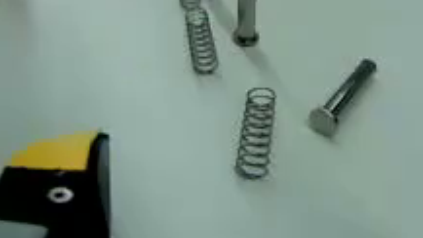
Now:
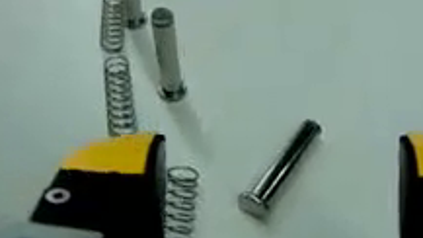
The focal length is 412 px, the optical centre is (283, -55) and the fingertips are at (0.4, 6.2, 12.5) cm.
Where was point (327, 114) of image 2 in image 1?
[379, 60]
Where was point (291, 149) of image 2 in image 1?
[352, 78]
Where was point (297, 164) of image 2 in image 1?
[355, 94]
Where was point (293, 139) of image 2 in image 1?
[353, 72]
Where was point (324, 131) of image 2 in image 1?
[378, 71]
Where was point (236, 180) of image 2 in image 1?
[305, 105]
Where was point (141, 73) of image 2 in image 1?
[217, 25]
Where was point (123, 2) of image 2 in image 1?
out of view
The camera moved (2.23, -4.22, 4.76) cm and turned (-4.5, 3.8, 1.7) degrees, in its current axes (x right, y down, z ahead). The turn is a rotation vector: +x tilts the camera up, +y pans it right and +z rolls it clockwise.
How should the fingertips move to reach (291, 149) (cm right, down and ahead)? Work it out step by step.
In image 1: (352, 78)
Lens distortion: too large to triangulate
Depth ≈ 18.4 cm
Right of the camera ≈ 0.4 cm
Down from the camera ≈ 10.0 cm
Offset = (right, down, depth) - fingertips = (0.4, 10.0, 18.4) - (0.4, 6.2, 12.5) = (0.0, 3.8, 5.9) cm
Between the fingers? no
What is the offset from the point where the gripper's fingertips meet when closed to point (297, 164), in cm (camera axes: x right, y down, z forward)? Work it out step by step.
In image 1: (355, 94)
Lens distortion: too large to triangulate
Depth ≈ 18.7 cm
Right of the camera ≈ 0.7 cm
Down from the camera ≈ 11.1 cm
Offset = (right, down, depth) - fingertips = (0.7, 11.1, 18.7) - (0.4, 6.2, 12.5) = (0.3, 4.9, 6.2) cm
Between the fingers? no
